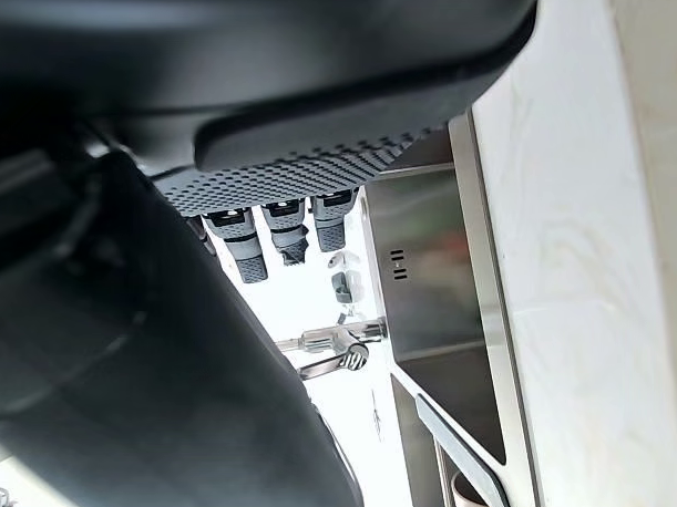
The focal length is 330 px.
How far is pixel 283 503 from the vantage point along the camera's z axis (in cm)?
7.3

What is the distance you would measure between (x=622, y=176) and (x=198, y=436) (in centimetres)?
16.2

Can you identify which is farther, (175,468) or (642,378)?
(642,378)

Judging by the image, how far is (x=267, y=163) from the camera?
8.0 centimetres

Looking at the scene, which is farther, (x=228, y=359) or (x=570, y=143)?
(x=570, y=143)

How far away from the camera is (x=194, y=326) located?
60 millimetres

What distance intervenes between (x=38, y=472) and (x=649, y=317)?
0.178 metres

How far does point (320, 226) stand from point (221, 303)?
0.110m

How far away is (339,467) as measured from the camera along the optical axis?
0.288 ft

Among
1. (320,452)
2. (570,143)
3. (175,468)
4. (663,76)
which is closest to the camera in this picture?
(175,468)

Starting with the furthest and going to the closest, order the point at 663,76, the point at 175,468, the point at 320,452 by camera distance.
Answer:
the point at 663,76 > the point at 320,452 > the point at 175,468

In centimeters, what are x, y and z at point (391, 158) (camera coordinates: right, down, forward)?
(1.4, -2.6, 9.3)

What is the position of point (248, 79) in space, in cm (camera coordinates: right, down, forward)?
(-1.4, -2.7, 5.4)

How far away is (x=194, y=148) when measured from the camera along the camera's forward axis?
6.6 centimetres

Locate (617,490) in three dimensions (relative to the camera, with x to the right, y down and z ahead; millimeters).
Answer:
(118, 101, 138)

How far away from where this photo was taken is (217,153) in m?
0.069

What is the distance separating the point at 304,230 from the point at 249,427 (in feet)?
0.394

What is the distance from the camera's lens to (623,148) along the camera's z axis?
0.128 metres

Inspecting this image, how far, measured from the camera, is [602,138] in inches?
5.39

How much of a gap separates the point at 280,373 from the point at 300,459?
21mm

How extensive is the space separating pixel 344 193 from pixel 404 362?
1.528ft

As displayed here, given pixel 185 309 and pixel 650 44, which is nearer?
pixel 185 309

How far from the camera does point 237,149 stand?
0.070 metres
